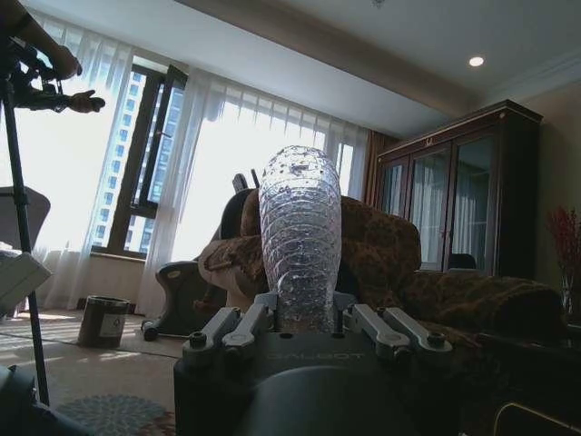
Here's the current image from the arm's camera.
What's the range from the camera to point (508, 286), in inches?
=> approximately 50.1 in
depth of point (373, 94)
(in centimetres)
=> approximately 321.0 cm
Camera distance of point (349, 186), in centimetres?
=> approximately 390.5 cm
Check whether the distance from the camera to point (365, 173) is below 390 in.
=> yes
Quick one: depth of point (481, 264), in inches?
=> approximately 102.1 in
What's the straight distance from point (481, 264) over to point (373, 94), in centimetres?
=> approximately 172.2 cm
